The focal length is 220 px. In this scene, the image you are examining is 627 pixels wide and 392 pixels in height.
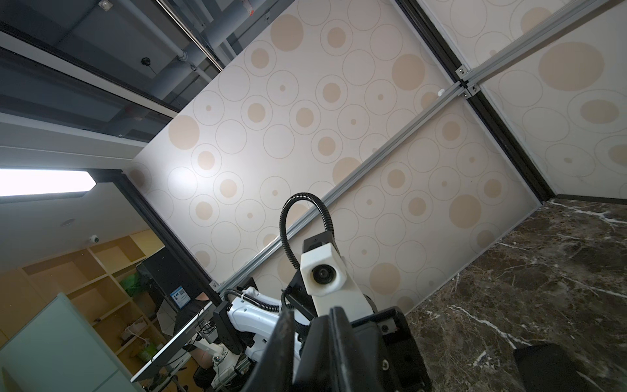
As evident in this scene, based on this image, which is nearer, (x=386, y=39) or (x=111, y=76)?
(x=386, y=39)

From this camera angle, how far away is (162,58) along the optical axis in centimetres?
278.4

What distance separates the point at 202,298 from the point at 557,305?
1041mm

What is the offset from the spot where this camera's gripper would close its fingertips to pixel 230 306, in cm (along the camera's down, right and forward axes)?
(15.7, -16.4, 33.8)

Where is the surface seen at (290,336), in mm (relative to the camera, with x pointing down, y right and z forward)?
(47, -8, 77)

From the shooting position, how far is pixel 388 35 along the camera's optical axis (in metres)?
0.70

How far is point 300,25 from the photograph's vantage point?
69.8 cm

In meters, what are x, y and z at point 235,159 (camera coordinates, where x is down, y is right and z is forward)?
(-0.109, -0.258, 0.726)

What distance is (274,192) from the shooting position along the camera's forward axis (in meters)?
0.73

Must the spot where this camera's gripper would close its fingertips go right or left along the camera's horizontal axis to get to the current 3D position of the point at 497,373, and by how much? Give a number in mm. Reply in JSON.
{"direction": "right", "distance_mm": 350}

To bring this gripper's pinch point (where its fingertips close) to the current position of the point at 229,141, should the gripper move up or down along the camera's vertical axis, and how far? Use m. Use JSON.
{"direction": "up", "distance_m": 0.212}

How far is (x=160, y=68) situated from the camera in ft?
9.46

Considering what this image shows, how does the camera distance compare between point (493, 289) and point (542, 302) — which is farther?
point (493, 289)

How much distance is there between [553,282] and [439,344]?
0.28 metres

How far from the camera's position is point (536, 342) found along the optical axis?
41.2cm

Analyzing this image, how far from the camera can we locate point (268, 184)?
0.73 meters

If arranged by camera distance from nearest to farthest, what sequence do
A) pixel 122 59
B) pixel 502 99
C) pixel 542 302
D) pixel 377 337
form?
pixel 377 337, pixel 542 302, pixel 502 99, pixel 122 59

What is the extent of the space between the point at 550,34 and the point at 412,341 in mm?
614

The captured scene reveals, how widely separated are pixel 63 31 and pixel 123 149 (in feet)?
3.30

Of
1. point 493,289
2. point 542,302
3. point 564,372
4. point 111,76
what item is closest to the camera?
point 564,372

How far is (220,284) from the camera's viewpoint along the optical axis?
738mm

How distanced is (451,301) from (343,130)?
56.4 cm

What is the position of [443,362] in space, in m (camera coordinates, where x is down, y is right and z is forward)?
(0.357, 0.296, 0.498)

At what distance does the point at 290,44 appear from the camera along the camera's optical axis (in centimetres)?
70.2

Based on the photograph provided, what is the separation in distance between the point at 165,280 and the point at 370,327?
2.983 feet

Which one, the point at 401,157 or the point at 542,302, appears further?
the point at 401,157

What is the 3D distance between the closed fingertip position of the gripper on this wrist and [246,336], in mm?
393
